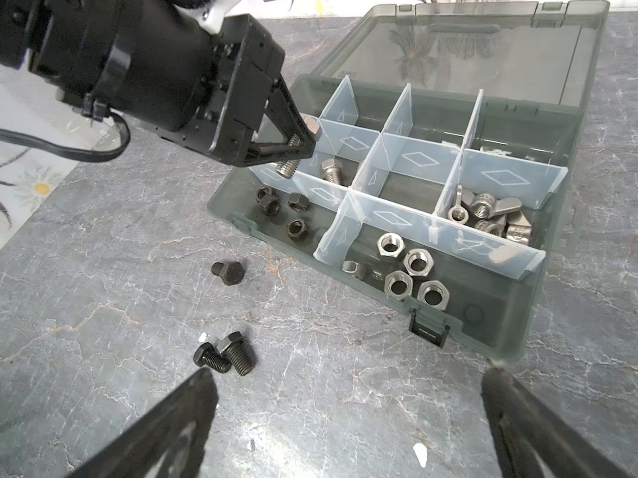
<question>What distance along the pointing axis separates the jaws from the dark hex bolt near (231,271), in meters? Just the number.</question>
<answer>0.171</answer>
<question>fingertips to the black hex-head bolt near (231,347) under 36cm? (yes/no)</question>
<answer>Yes.</answer>
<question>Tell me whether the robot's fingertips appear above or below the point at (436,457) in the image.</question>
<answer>Above.</answer>
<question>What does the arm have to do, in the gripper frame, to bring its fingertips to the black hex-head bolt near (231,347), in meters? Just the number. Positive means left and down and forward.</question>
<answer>(+0.104, +0.108, +0.111)</answer>
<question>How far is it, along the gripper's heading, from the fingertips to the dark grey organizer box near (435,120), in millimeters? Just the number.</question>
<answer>249</answer>
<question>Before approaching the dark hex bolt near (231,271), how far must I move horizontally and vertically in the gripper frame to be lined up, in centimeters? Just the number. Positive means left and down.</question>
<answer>(+12.0, +7.2)</answer>
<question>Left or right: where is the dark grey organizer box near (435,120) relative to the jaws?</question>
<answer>right</answer>
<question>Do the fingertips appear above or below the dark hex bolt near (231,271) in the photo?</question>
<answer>Below.</answer>
